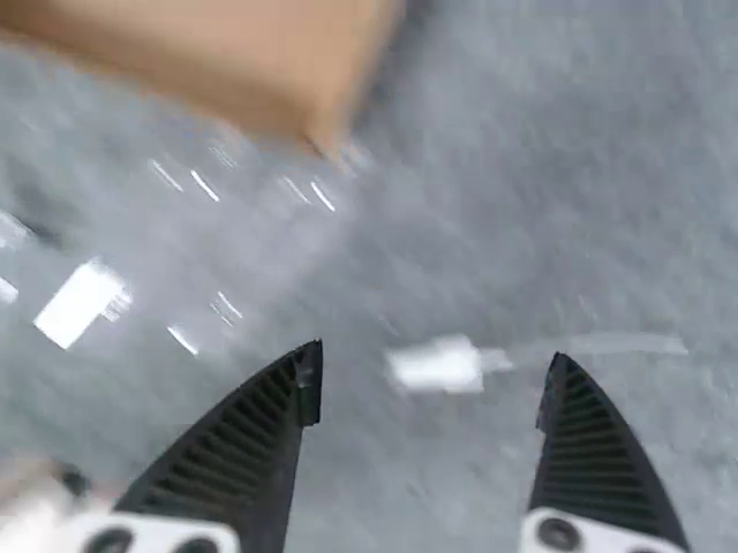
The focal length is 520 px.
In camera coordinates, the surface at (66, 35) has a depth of 220 millimeters.
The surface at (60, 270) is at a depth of 238 millimeters.
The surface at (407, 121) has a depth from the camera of 237 millimeters.
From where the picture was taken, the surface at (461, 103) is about 238 millimeters away.
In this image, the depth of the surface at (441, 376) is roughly 268 millimeters.
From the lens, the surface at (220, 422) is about 100 millimeters away.
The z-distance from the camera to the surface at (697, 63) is 244 millimeters.
